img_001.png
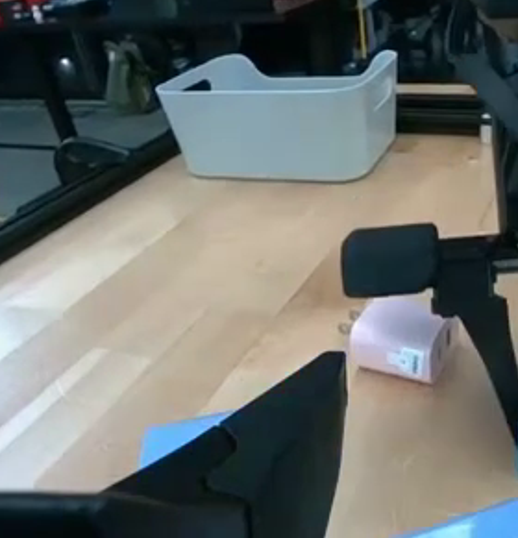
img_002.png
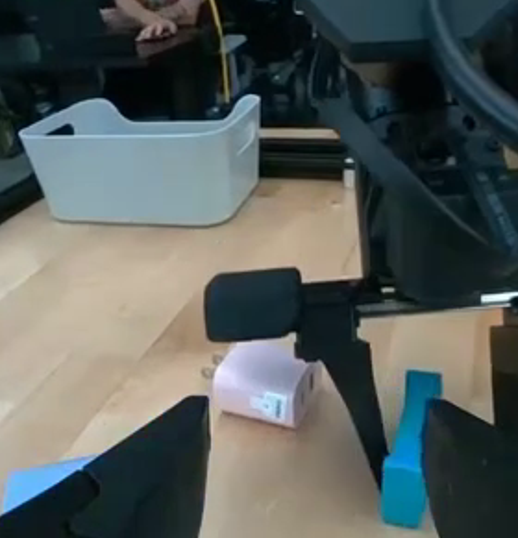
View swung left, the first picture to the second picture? No.
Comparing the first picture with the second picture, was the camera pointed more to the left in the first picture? Yes.
